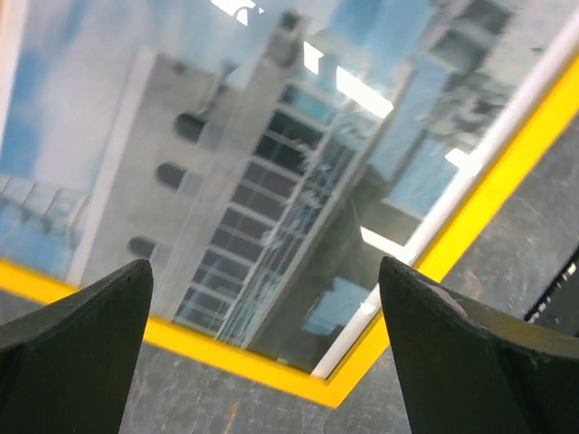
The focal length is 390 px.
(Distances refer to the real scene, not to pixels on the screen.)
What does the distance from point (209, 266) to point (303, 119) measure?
0.404 ft

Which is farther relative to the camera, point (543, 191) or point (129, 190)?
point (543, 191)

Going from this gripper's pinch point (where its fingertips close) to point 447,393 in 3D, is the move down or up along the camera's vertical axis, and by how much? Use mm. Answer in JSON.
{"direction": "down", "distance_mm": 23}

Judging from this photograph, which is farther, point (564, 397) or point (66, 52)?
point (66, 52)

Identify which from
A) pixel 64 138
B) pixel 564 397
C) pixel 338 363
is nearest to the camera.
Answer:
pixel 564 397

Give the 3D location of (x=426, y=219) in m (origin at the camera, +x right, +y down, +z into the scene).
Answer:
(0.092, 0.001, 0.269)

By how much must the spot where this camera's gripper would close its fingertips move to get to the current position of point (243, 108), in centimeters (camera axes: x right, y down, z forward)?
(-1.8, -8.4, 8.6)

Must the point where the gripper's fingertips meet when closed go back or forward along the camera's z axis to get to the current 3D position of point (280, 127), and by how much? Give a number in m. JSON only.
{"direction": "forward", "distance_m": 0.092}

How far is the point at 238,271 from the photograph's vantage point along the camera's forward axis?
0.283m

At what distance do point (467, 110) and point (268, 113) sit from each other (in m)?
0.119

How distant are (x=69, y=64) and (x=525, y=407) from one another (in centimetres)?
26.4

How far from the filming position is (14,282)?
0.284m

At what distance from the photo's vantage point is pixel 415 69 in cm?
22.9

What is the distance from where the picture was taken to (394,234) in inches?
10.82

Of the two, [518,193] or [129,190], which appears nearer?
[129,190]

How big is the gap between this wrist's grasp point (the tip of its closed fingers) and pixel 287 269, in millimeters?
136

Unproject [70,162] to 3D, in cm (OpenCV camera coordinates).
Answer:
(-14.6, -3.6, 25.1)

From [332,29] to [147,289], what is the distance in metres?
0.169

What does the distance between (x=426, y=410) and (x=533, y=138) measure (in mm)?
202

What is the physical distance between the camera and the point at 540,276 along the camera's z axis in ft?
1.142

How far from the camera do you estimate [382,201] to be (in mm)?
264

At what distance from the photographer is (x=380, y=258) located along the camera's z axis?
283 millimetres

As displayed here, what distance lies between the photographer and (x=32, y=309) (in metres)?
0.338

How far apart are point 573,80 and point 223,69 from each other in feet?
0.657

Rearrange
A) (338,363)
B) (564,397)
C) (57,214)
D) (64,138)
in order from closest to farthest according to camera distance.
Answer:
(564,397)
(64,138)
(57,214)
(338,363)

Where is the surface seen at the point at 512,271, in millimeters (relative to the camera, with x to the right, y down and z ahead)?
(193, 47, 347)

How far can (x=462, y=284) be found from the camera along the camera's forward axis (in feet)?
1.138
